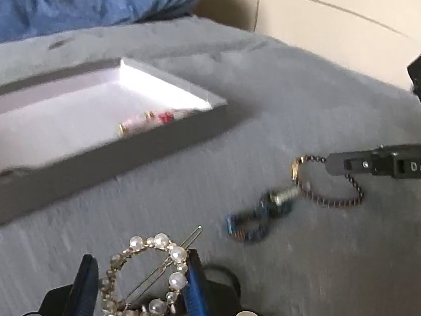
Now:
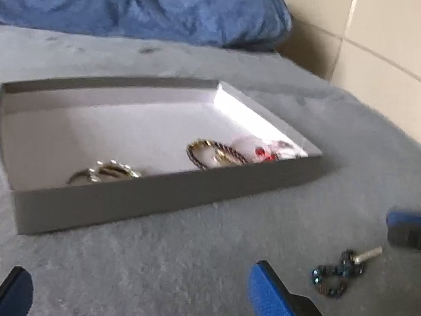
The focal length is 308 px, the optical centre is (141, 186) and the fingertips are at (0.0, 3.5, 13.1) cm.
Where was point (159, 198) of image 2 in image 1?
[59, 184]
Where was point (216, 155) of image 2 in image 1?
[119, 131]
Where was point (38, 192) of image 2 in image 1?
out of view
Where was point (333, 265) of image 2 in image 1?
[250, 208]
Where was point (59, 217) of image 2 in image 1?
out of view
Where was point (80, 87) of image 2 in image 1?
out of view
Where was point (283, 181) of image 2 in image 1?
[191, 139]
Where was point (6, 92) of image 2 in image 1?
out of view
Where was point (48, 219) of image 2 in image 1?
out of view
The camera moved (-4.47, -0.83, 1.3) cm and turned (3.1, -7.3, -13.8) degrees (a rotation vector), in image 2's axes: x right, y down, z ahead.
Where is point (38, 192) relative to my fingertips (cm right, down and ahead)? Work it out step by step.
In image 1: out of view, so can't triangulate
Depth by eye ~ 16.4 cm
Right of the camera ~ -5.7 cm
Down from the camera ~ 0.3 cm
From the fingertips = (right, down, depth) - fingertips = (-5.7, 0.3, 16.4) - (0.0, 3.5, 13.1) = (-5.7, -3.2, 3.3) cm
Between the fingers? no
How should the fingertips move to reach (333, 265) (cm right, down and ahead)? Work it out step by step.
In image 1: (250, 208)
Lens distortion: too large to triangulate
Depth by eye ~ 20.1 cm
Right of the camera ~ 15.0 cm
Down from the camera ~ 6.1 cm
From the fingertips = (right, down, depth) - fingertips = (15.0, 6.1, 20.1) - (0.0, 3.5, 13.1) = (15.0, 2.6, 7.0) cm
Between the fingers? no
